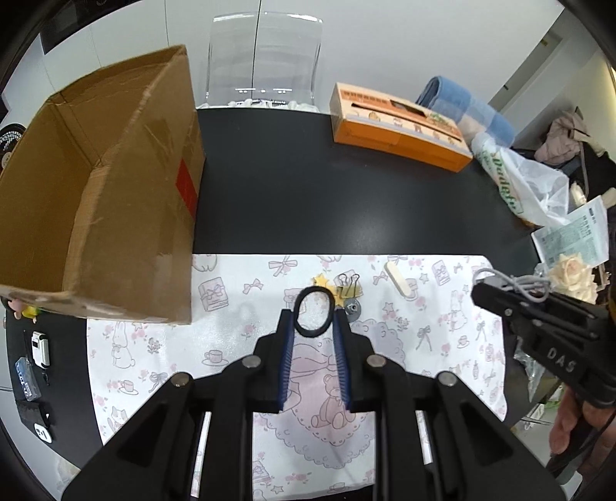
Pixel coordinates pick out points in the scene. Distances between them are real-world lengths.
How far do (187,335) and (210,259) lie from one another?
11.3cm

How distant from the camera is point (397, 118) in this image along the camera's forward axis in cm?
40.9

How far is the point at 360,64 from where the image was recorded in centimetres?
89.9

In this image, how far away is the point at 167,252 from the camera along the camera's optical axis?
214 millimetres

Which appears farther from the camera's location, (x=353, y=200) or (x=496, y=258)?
(x=496, y=258)

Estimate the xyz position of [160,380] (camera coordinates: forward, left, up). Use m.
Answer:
(0.246, 0.211, -0.173)

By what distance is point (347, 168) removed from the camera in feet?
1.377

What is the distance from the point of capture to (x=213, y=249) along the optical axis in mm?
322

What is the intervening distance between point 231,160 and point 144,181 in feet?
0.821

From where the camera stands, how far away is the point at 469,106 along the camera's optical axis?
0.544m

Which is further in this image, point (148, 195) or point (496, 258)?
point (496, 258)

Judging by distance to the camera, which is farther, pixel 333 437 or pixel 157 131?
pixel 333 437

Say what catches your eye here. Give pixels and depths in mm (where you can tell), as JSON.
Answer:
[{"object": "binder clip", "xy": [349, 283], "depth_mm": 347}, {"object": "blue towel", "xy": [466, 104], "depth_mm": 539}, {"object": "open cardboard box", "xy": [96, 185]}, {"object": "plastic bag", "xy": [528, 181]}, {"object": "patterned mat", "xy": [239, 339], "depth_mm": 291}, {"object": "small metal disc", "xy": [352, 308], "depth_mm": 328}]

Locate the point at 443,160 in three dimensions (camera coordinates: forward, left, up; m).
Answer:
(0.465, -0.308, 0.225)

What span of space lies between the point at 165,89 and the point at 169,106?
21 millimetres

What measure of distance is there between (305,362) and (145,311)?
215 mm

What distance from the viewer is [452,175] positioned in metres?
0.492

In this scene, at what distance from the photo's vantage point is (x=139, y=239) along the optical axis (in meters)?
0.150
